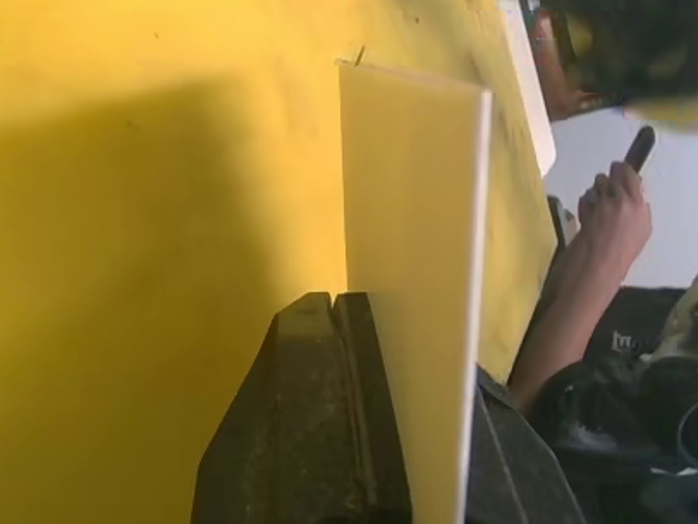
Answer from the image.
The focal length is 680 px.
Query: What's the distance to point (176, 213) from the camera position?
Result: 0.109 m
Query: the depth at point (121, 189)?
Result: 0.100 m
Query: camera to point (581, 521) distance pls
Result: 0.063 m
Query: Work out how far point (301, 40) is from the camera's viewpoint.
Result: 0.161 m
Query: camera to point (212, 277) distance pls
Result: 0.114 m
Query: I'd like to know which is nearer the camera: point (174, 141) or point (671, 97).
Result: point (174, 141)
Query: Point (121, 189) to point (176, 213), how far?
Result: 0.011 m
